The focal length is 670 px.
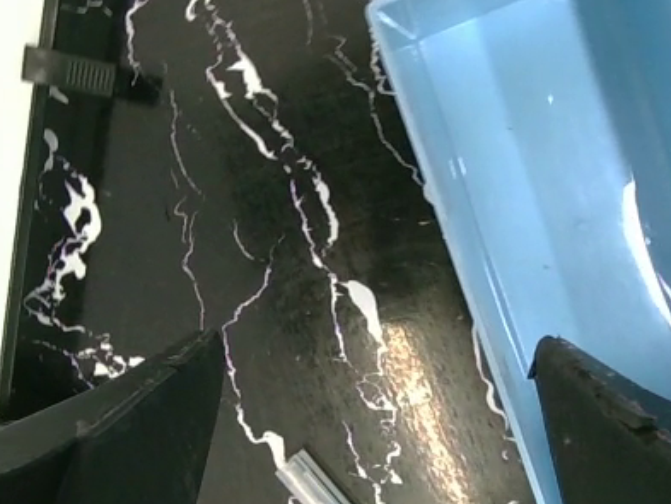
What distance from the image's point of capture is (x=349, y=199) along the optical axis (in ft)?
0.852

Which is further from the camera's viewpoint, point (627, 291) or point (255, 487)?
point (255, 487)

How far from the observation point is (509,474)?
25.6 centimetres

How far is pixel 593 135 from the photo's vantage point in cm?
22.2

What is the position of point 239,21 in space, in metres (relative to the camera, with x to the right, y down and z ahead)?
(-0.037, -0.090, 0.263)

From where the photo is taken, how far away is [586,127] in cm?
22.2

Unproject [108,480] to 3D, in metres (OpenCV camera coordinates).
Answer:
(-0.030, 0.030, 0.090)

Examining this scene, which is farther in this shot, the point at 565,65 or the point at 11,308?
the point at 11,308

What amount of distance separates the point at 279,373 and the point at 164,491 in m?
0.163

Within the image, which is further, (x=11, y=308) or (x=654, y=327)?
(x=11, y=308)

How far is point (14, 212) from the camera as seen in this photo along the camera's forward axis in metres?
0.266

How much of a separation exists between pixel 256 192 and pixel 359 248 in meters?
0.047

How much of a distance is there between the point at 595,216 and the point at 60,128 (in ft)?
0.711

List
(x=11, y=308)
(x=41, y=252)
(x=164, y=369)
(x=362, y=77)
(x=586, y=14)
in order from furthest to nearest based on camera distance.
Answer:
(x=41, y=252) → (x=11, y=308) → (x=362, y=77) → (x=586, y=14) → (x=164, y=369)

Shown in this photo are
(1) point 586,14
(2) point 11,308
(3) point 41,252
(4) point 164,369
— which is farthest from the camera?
(3) point 41,252

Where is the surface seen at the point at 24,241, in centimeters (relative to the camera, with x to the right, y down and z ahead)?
(-12.2, -0.4, 27.3)

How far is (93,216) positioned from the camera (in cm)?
28.7

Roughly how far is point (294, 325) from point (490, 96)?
117 millimetres

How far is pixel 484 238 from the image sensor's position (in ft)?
0.778

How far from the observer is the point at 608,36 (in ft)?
0.707

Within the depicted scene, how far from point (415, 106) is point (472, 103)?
2.31 inches

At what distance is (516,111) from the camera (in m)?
0.227

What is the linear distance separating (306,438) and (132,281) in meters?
0.098
